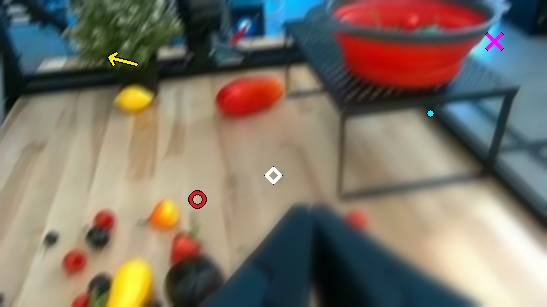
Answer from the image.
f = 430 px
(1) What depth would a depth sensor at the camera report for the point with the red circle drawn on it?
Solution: 56.4 centimetres
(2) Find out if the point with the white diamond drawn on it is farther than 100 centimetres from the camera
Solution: no
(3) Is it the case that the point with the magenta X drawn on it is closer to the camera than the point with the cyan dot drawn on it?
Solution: no
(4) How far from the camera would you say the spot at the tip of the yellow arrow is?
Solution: 69.3 centimetres
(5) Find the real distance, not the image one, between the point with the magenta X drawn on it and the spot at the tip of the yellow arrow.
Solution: 311.2 centimetres
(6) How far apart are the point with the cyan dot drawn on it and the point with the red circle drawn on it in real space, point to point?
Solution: 41.1 centimetres
